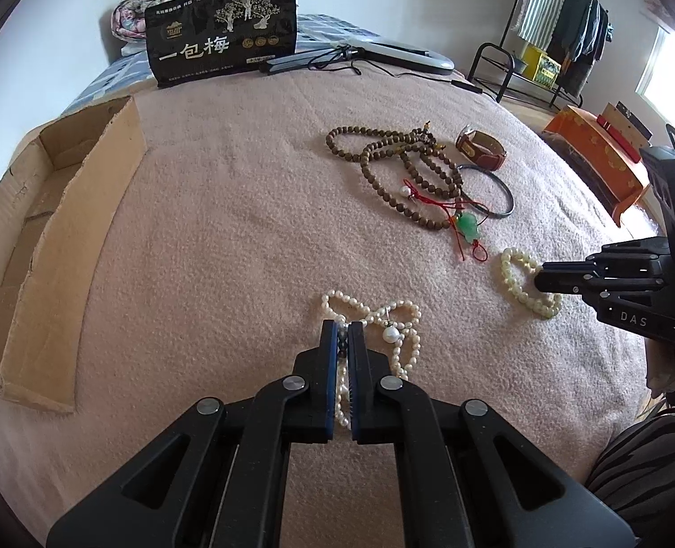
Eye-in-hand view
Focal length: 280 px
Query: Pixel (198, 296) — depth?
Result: Approx. 14.5 cm
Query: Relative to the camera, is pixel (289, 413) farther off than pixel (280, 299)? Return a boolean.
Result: False
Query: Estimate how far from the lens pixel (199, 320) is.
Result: Approx. 13.8 cm
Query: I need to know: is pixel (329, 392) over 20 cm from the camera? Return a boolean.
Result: False
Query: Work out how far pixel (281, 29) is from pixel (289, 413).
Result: Approx. 47.1 cm
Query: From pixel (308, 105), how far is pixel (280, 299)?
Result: Approx. 24.2 cm
